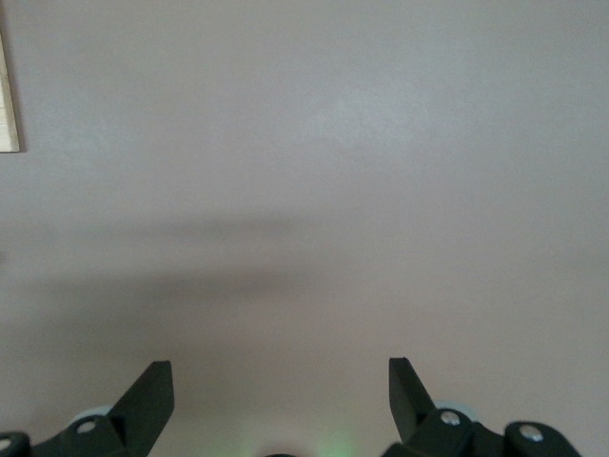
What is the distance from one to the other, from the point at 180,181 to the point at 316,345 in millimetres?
349

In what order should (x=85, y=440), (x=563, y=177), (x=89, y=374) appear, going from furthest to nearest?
1. (x=89, y=374)
2. (x=563, y=177)
3. (x=85, y=440)

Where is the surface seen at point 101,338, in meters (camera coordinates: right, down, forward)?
(-0.352, 0.186, 0.626)

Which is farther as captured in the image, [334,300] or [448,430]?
[334,300]

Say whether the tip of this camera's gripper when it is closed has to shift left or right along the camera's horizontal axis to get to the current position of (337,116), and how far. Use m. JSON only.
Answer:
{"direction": "right", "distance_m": 0.057}

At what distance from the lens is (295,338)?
24.55 inches

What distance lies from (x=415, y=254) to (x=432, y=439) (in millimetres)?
518

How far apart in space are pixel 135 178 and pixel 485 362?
2.152 feet

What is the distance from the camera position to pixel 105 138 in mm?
561

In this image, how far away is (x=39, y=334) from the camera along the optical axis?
24.59 inches

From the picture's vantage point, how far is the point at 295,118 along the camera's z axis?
21.84 inches

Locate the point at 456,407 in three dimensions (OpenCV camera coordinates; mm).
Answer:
(263, 314, 644)

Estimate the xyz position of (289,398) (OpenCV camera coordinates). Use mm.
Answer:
(-30, 297, 646)

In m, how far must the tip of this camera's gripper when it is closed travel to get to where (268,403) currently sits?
0.55

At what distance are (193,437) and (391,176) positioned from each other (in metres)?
0.58

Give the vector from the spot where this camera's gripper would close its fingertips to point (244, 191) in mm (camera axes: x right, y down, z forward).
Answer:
(-87, -119, 412)

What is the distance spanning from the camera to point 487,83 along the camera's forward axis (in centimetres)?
54.4

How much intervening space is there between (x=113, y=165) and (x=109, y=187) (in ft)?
0.12

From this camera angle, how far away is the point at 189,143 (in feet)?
1.84

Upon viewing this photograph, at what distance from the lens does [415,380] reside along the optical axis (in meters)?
0.13

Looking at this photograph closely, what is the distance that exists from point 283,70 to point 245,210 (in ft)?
0.71

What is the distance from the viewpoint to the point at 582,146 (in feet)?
1.83

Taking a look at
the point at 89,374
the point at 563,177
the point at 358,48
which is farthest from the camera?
the point at 89,374

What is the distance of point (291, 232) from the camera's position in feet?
1.93

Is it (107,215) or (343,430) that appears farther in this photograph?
(343,430)

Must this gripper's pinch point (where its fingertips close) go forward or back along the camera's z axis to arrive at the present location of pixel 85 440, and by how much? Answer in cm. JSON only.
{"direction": "back", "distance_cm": 6.6}

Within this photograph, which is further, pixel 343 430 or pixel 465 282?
pixel 343 430
